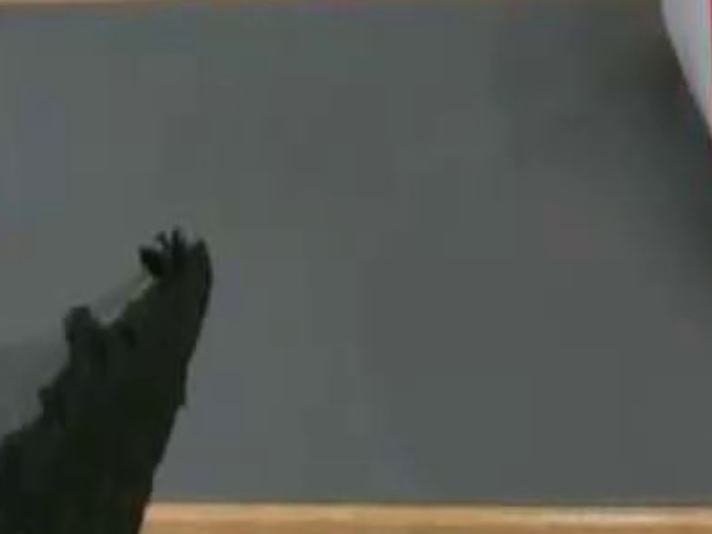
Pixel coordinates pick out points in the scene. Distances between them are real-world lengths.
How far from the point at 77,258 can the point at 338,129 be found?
0.14 m

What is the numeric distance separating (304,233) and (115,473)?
311 millimetres

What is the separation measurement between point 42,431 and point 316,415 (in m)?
0.24

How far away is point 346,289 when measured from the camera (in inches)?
14.89

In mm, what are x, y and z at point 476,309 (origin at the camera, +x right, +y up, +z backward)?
(50, -13, -357)

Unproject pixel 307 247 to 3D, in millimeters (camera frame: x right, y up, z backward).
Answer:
(-19, 6, -404)

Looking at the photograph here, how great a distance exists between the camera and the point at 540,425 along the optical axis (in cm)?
30.9

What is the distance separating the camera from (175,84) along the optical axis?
1.783ft

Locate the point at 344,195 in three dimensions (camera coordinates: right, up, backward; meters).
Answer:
(-0.004, 0.026, -0.433)

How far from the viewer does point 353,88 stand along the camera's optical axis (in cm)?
51.6

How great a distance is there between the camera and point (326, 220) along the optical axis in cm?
41.9

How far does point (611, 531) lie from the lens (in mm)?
279

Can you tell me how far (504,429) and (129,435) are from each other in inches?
8.62

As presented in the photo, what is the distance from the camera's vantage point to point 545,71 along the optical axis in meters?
0.51

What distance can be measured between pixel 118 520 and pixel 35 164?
1.348 ft

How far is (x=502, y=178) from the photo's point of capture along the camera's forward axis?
42.5cm

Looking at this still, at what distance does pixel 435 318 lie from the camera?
14.05 inches

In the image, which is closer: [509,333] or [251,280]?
[509,333]

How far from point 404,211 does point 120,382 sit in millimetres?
316
